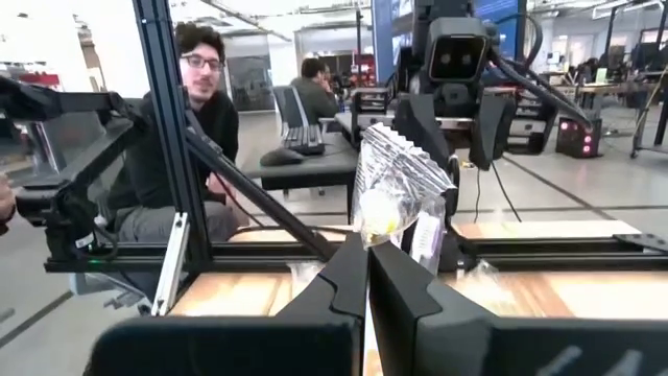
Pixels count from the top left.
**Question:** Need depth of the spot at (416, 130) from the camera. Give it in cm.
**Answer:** About 29.0 cm.

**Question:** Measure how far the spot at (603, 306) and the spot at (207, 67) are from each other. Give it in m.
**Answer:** About 1.232 m.

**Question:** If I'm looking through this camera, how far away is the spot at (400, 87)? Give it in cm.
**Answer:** About 43.6 cm.

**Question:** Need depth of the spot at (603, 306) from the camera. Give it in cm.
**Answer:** About 42.7 cm.

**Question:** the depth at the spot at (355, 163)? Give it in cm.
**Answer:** About 92.6 cm.

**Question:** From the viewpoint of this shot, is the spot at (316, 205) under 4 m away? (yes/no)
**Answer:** Yes.

